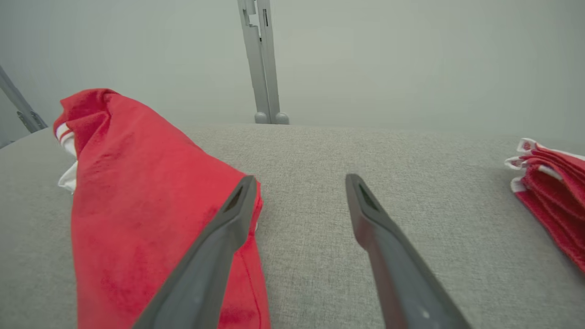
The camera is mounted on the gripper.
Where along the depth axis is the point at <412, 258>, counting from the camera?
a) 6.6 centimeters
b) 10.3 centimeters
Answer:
a
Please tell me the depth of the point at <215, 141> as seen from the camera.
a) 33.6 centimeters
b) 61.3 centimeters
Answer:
a
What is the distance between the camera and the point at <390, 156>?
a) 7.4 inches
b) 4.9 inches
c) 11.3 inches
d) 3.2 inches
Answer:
c
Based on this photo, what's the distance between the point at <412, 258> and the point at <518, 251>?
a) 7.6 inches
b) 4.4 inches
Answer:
a
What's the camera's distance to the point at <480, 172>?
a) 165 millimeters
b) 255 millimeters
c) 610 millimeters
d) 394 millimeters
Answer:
b
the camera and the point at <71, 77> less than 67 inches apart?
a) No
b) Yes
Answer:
b
